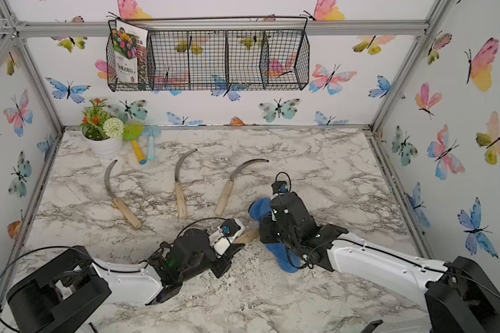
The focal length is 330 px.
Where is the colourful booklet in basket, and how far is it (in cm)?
(129, 42), 89.1 cm
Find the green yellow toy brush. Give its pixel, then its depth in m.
(132, 132), 1.197 m
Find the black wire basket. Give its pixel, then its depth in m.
(274, 51), 0.986 m
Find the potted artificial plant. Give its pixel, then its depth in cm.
(102, 131), 102.5 cm
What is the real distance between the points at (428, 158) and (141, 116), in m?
0.939
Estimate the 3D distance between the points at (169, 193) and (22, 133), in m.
0.502
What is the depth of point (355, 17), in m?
0.947
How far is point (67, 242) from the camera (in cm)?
95.6
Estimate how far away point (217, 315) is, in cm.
82.9
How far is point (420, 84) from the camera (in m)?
1.021
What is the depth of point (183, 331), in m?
0.805
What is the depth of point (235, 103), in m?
1.199
